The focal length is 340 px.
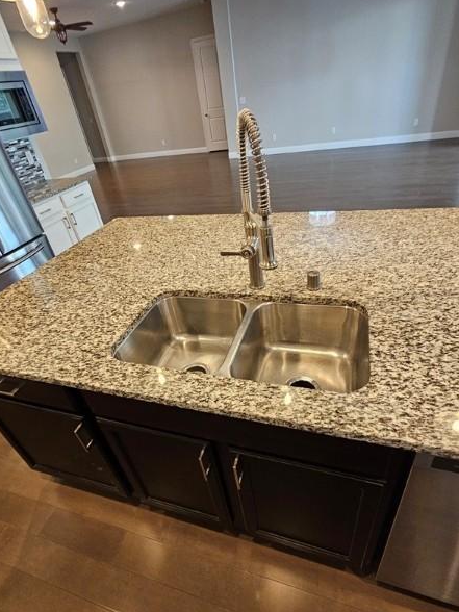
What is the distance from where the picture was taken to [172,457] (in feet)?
3.47

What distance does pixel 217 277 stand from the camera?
4.18ft

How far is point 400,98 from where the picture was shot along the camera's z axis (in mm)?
6532

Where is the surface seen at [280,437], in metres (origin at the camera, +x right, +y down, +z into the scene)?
(0.12, 0.32, 0.82)

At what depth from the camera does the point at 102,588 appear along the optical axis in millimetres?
1255

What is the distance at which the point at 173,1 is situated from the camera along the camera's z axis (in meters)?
6.40

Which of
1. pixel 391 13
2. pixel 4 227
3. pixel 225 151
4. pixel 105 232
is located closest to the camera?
pixel 105 232

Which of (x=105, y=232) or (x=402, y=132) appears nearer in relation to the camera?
(x=105, y=232)

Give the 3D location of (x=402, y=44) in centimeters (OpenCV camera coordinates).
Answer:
(303, -459, 613)

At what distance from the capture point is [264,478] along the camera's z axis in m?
0.96

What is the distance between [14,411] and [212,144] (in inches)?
342

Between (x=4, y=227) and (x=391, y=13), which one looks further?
(x=391, y=13)

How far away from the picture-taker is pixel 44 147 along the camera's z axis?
7186 millimetres

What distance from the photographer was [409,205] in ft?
13.4

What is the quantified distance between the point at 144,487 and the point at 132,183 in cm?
650

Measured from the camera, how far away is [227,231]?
5.45ft

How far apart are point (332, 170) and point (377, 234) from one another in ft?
16.1

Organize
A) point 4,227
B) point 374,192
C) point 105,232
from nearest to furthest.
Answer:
1. point 105,232
2. point 4,227
3. point 374,192

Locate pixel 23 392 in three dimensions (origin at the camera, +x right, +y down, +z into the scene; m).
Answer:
(-0.67, 0.29, 1.10)

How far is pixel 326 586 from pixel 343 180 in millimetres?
5150

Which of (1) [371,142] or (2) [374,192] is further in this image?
(1) [371,142]

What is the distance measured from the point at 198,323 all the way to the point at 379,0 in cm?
747

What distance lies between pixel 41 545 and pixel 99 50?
10.1m
